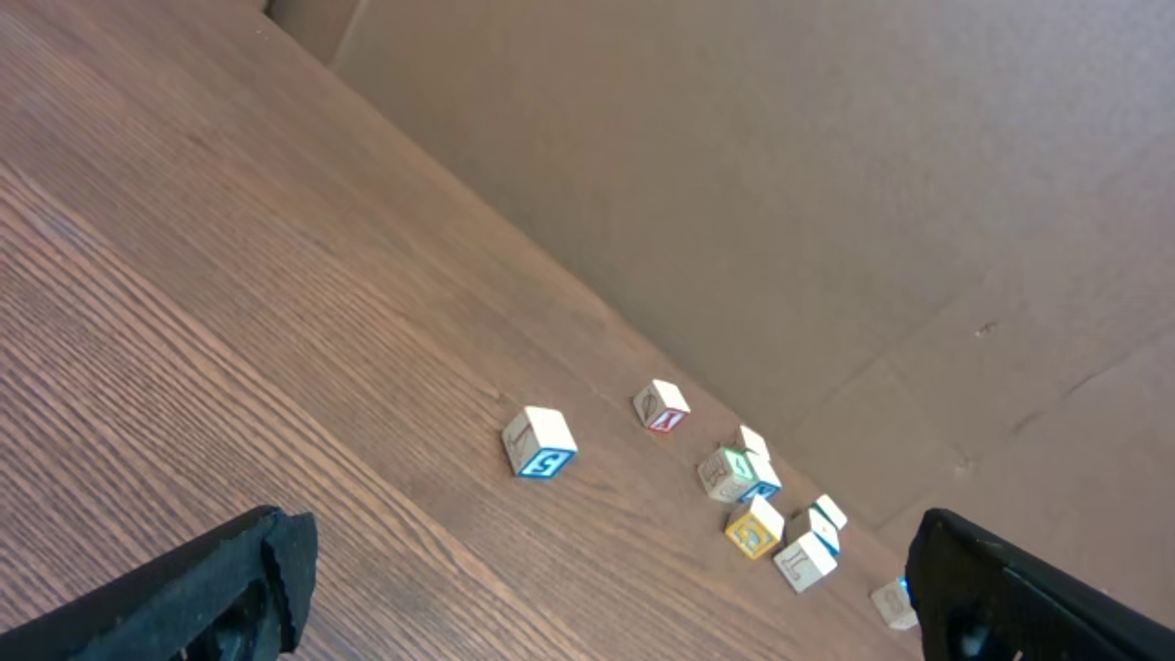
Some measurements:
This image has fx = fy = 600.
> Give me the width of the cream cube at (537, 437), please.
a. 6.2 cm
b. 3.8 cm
b
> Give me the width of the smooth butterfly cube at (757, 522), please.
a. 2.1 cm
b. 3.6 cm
b
